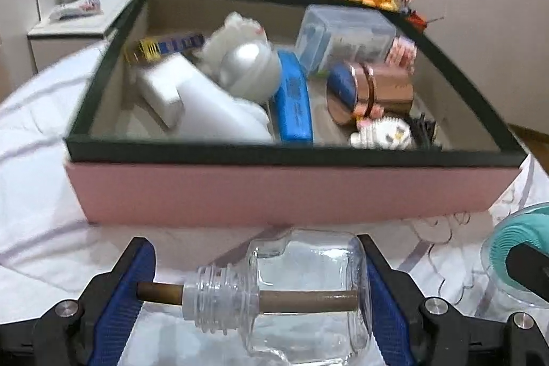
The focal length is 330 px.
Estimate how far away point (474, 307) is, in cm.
14.6
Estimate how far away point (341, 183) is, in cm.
15.0
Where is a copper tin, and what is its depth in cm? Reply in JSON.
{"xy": [368, 92], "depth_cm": 21.3}
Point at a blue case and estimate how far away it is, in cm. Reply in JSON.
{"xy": [296, 105], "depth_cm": 22.6}
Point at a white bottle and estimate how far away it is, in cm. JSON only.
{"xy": [203, 108], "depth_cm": 15.2}
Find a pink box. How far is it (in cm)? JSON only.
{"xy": [288, 185], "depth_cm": 14.7}
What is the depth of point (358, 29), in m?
0.25
